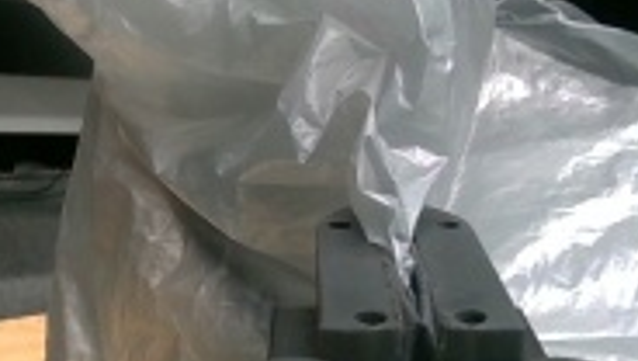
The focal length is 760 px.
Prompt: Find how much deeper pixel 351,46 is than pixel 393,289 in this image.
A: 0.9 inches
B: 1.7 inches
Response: B

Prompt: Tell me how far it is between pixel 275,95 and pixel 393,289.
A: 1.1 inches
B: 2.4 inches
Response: B

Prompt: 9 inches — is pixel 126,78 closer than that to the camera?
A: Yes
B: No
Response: A

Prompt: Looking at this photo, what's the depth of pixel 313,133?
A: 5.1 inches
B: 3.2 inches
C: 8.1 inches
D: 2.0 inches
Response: A

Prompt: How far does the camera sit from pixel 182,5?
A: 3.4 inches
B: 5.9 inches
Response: B

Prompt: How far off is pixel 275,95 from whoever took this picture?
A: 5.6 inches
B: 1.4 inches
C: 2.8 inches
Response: A

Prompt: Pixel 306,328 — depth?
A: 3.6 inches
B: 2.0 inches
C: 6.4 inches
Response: A

